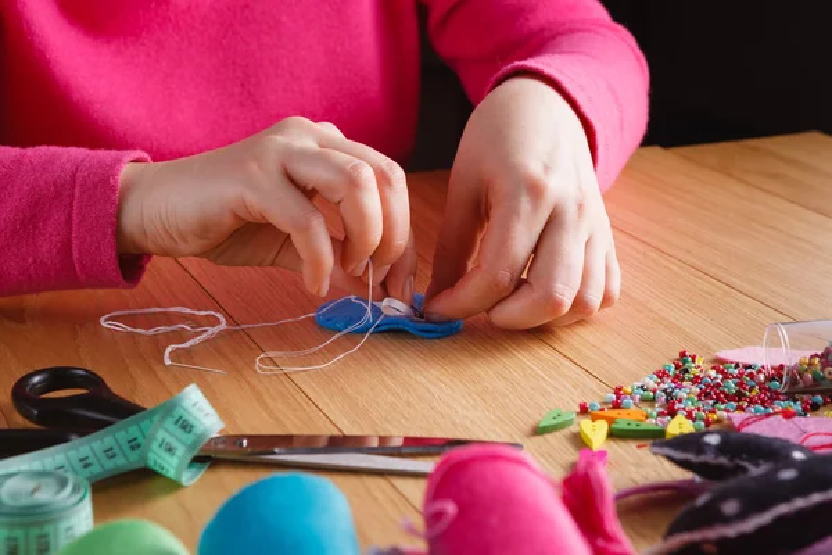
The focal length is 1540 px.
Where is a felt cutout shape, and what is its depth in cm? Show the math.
Pixel: (727, 453)
Edge pixels: (651, 450), (831, 465)
Size in the image = √((831 - 651)² + (465 - 450)²) = 181 px
Actual size ≈ 7.4 cm
Distance = focal length · actual size / size in the image = 1540 · 7.4 / 181 = 63.0 cm
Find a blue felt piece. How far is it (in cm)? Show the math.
Pixel: (390, 323)
Edge pixels: (316, 312), (461, 328)
Size in the image = √((461 - 316)² + (328 - 312)²) = 146 px
Actual size ≈ 7.5 cm
Distance = focal length · actual size / size in the image = 1540 · 7.5 / 146 = 79.1 cm
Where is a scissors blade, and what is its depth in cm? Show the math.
Pixel: (333, 446)
Edge pixels: (203, 446), (522, 446)
Size in the image = 522 - 203 = 319 px
Actual size ≈ 13.7 cm
Distance = focal length · actual size / size in the image = 1540 · 13.7 / 319 = 66.1 cm
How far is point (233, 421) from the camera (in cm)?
69.4
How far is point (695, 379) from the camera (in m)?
0.741
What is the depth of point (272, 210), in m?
0.761
